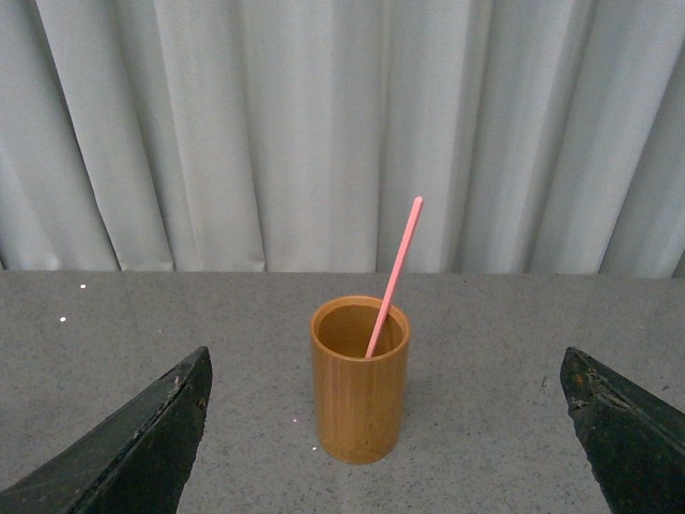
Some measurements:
### How long is the holder in actual size?
approximately 5.8 inches

### What would you say the width of the holder is?
approximately 3.0 inches

